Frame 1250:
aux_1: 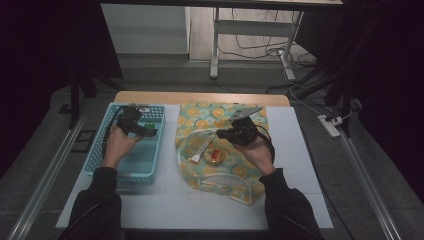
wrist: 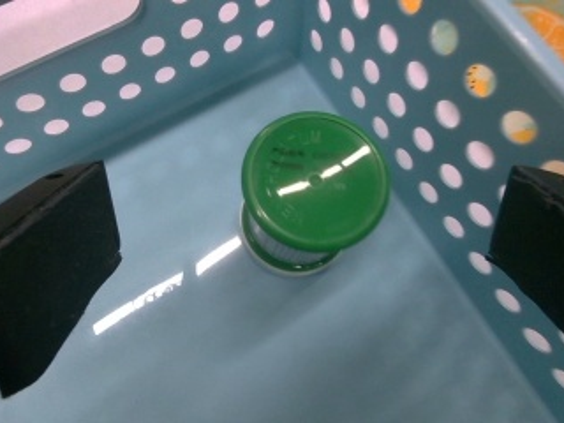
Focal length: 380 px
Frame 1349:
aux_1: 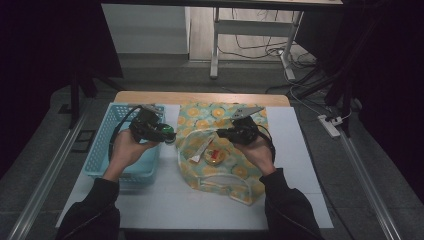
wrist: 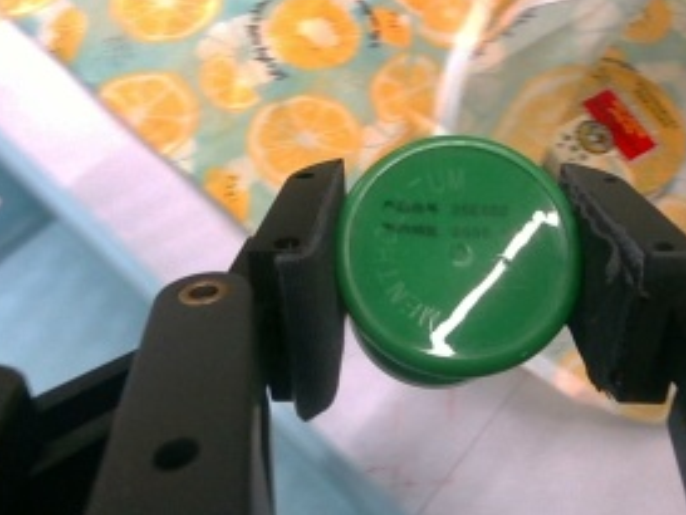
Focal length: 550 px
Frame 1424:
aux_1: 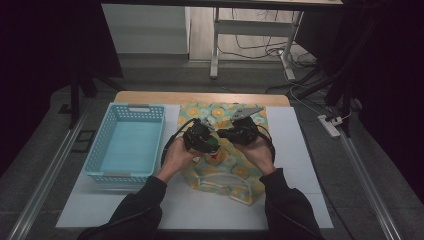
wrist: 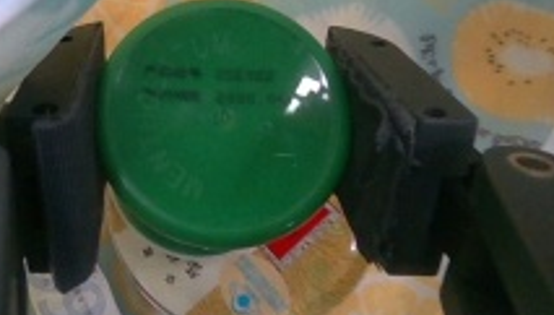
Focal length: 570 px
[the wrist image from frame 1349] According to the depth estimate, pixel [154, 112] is 26.3 centimetres from the camera.
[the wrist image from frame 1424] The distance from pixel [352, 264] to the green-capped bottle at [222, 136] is 7.6 centimetres.
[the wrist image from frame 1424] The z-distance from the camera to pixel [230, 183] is 7.7 centimetres.
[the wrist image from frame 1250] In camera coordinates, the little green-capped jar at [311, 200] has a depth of 10.0 centimetres.
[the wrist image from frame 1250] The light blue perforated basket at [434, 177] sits 13.1 centimetres from the camera.
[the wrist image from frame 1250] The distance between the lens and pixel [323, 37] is 14.9 centimetres.
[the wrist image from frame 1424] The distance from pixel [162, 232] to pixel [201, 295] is 6.4 centimetres.
